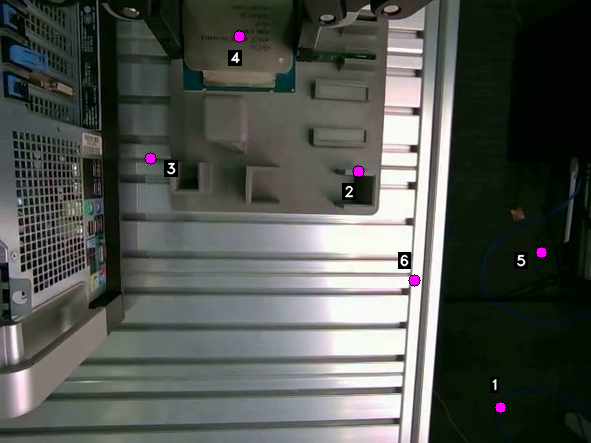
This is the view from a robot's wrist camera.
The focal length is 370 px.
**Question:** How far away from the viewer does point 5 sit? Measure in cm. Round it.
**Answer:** 145 centimetres from the camera.

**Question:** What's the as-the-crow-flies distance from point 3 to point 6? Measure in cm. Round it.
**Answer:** About 31 centimetres apart.

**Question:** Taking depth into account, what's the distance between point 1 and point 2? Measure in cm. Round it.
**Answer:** It's about 161 centimetres.

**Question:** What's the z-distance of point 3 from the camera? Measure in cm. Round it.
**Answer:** It's about 37 centimetres away.

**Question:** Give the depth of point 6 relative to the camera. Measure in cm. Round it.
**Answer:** I'd say 41 centimetres.

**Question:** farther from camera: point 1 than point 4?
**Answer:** Yes.

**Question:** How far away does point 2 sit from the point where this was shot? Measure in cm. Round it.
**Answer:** Estimated at 37 centimetres.

